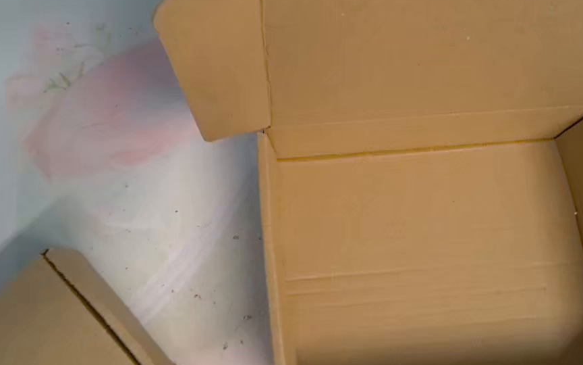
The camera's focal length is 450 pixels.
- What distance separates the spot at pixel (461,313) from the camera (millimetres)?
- It's about 298 millimetres away.
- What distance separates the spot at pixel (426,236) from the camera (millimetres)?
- It's about 315 millimetres away.
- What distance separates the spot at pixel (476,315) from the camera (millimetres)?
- It's about 294 millimetres away.
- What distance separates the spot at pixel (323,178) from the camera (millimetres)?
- It's about 299 millimetres away.
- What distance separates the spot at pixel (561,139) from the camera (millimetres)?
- It's about 302 millimetres away.
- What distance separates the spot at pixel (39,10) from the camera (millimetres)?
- It's about 333 millimetres away.
